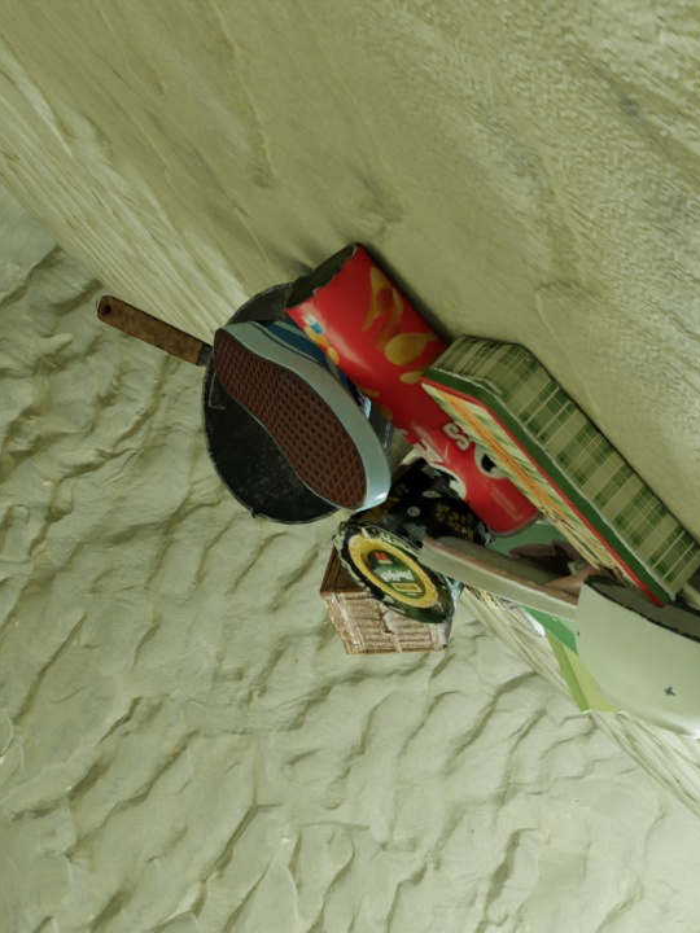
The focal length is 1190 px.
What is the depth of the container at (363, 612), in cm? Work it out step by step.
Edge pixels: (323, 571), (445, 645)
Actual size parallel to the image plane ≈ 15.2 cm
Size in pixels = √((445 - 323)² + (645 - 571)²) = 143 px
Depth = focal length · actual size / size in pixels = 1190 · 15.2 / 143 = 126.5 cm
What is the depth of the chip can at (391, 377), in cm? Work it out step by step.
Edge pixels: (311, 271), (539, 514)
Actual size parallel to the image plane ≈ 23.6 cm
Size in pixels = √((539 - 311)² + (514 - 271)²) = 333 px
Depth = focal length · actual size / size in pixels = 1190 · 23.6 / 333 = 84.3 cm
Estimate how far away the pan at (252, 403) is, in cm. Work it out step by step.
Edge pixels: (117, 297), (288, 523)
Actual size parallel to the image plane ≈ 24.7 cm
Size in pixels = √((288 - 117)² + (523 - 297)²) = 283 px
Depth = focal length · actual size / size in pixels = 1190 · 24.7 / 283 = 103.9 cm
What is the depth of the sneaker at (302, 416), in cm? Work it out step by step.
Edge pixels: (226, 324), (380, 504)
Actual size parallel to the image plane ≈ 17.6 cm
Size in pixels = √((380 - 226)² + (504 - 324)²) = 237 px
Depth = focal length · actual size / size in pixels = 1190 · 17.6 / 237 = 88.4 cm
